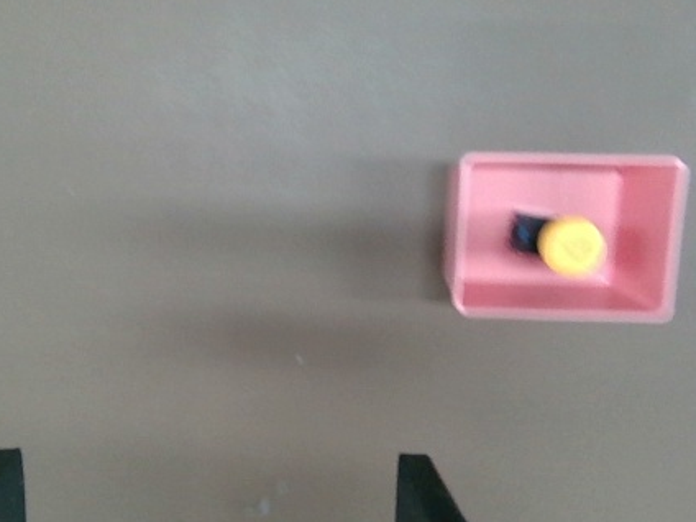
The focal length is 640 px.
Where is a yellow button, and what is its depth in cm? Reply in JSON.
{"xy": [570, 243], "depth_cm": 41.3}
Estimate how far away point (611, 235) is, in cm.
49.0
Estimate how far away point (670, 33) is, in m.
0.466
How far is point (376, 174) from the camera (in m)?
0.497
